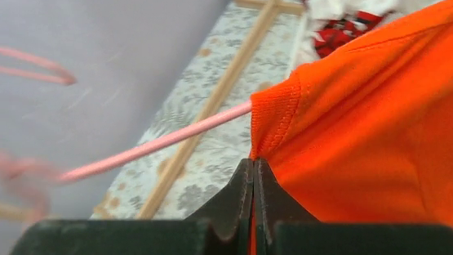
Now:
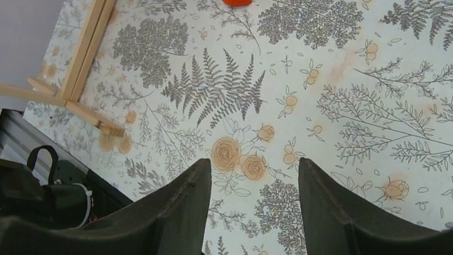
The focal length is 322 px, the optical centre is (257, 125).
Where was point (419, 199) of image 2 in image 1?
out of view
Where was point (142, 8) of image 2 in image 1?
[209, 174]
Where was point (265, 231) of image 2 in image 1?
out of view
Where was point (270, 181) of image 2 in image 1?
out of view
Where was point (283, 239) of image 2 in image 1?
out of view
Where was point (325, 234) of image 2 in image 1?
on the gripper
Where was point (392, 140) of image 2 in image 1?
out of view
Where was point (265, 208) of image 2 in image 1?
out of view
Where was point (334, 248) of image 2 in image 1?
on the gripper
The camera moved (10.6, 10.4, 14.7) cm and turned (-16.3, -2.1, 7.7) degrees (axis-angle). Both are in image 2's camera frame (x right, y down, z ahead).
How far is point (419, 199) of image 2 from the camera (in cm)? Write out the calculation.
In image 1: out of view, so can't triangulate
Depth by eye ≈ 26.9 cm
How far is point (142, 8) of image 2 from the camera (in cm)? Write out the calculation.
In image 1: (209, 174)
Lens distortion: small
Corrected for the turn = (209, 174) rotated by (16.3, 2.1, -7.7) degrees = (222, 87)
Shift in x = 222 - 142 = 80 px
Pixels from centre = 222 - 257 = -35 px
Depth = (focal length * move right - pixels from centre * move ahead) / shift = (322 * 10.6 - (-35) * 14.7) / 80 = (3413.2 - (-514.5)) / 80 = 3927.7 / 80 = 49.1 cm
